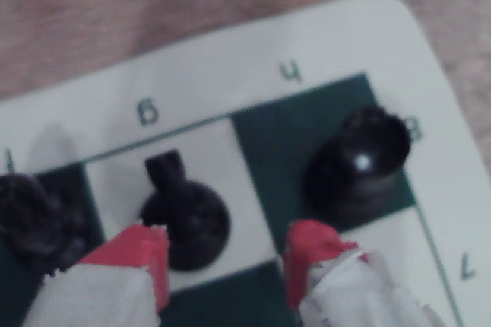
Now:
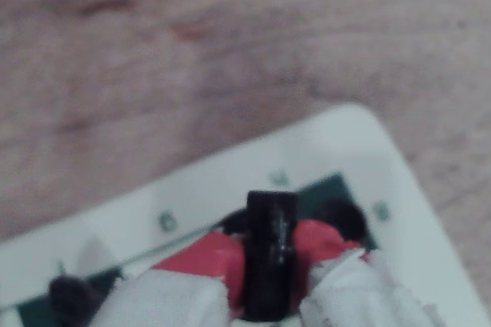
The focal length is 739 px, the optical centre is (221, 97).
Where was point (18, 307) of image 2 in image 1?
out of view
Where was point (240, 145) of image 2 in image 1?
[244, 23]
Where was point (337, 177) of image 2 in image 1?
[362, 80]
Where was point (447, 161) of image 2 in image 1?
out of view
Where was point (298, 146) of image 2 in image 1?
[316, 33]
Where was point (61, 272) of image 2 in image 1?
[8, 166]
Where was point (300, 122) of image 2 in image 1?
[321, 5]
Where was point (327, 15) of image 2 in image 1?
out of view
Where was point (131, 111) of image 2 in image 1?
out of view
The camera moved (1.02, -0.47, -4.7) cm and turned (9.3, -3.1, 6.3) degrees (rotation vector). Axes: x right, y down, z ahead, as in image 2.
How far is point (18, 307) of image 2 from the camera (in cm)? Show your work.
Match in image 1: out of view, so can't triangulate
Depth by eye ≈ 22.0 cm
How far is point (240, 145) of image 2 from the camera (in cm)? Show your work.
Match in image 1: (244, 23)
Lens distortion: small
With the camera's turn undone = (244, 23) rotated by (-9.3, 3.1, -6.3) degrees = (282, 139)
Shift in x = 282 − 240 = 42 px
Pixels from centre = 282 − 221 = 61 px
Depth = (focal length × move right − pixels from centre × move ahead) ÷ shift = (739 × 1.02 − 61 × (-4.7)) ÷ 42 = (753.78 − (-286.7)) ÷ 42 = 1040.48 ÷ 42 = 24.8 cm
